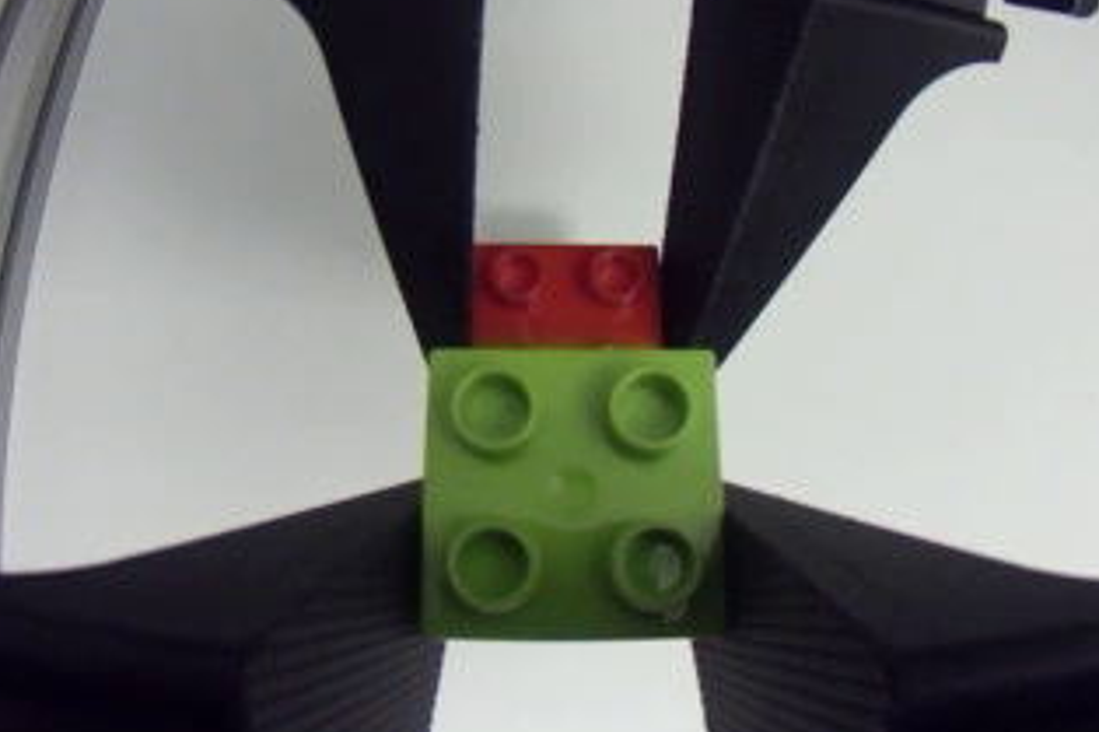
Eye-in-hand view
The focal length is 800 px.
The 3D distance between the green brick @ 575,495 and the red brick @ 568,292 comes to 5.1 cm.
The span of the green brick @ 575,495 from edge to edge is 3.2 cm.
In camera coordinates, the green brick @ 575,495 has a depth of 8.2 cm.
